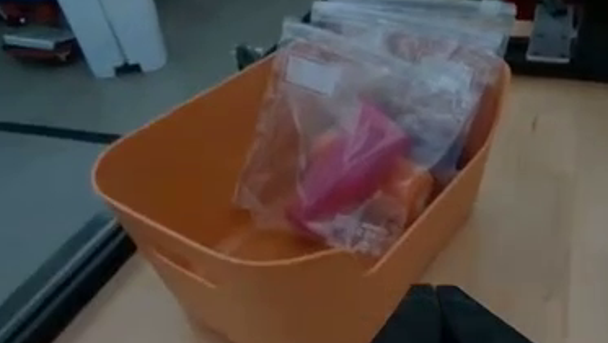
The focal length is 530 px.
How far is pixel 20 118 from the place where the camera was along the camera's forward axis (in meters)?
2.533

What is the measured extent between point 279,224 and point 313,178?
6.8cm

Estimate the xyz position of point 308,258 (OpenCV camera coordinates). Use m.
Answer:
(0.003, 0.043, 0.259)

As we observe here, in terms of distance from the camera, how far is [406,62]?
360 mm

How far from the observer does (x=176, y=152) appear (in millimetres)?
392

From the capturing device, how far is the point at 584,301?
341 mm

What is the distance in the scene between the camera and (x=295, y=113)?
14.88 inches

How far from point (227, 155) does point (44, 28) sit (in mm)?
3058

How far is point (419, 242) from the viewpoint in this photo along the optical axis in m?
0.332

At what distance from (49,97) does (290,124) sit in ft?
8.481

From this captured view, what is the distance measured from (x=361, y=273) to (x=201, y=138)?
0.176 meters

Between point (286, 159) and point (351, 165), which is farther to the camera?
point (286, 159)

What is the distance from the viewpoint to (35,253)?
1.740m

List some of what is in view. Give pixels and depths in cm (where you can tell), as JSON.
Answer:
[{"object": "bandage", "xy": [349, 165], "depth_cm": 33.9}, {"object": "clear plastic bag", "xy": [359, 126]}]

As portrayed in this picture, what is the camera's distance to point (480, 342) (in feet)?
0.239

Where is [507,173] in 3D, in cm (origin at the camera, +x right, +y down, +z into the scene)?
(19.0, 0.1, 47.2)

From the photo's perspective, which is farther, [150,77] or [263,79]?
[150,77]

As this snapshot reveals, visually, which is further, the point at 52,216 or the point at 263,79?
the point at 52,216
